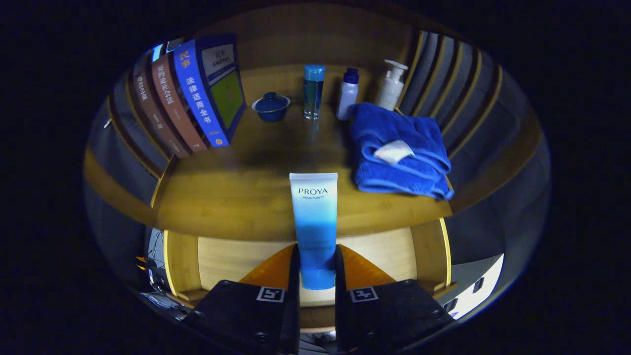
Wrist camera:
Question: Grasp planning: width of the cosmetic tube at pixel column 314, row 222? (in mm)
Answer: 31 millimetres.

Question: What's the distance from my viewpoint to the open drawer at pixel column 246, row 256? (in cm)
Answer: 26.6 centimetres.

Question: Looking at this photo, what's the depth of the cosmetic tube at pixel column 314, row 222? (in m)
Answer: 0.116 metres.

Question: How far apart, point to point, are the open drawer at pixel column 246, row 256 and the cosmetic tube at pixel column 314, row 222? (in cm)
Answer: 24.4 centimetres.

